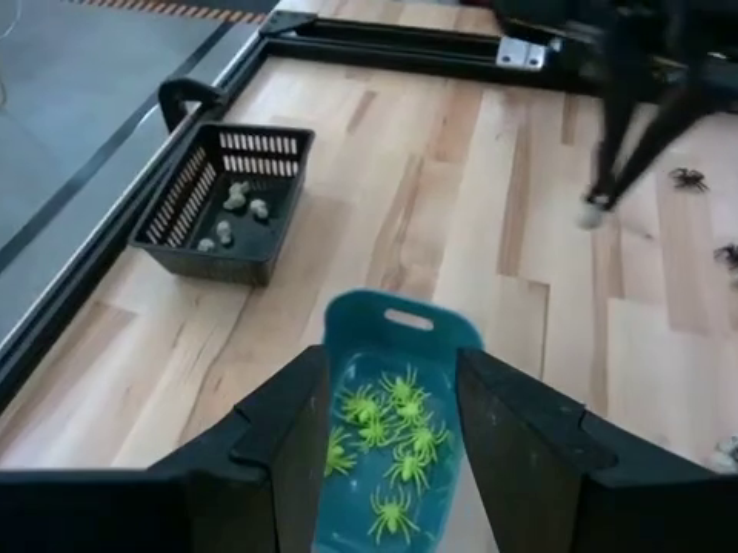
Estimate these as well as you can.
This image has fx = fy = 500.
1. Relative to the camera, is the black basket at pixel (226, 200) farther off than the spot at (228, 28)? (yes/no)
no
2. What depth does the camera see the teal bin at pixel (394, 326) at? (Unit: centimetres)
roughly 34.1 centimeters
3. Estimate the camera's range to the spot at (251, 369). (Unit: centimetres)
roughly 35.8 centimeters
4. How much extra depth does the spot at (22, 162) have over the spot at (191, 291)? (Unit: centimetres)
roughly 143.7 centimeters
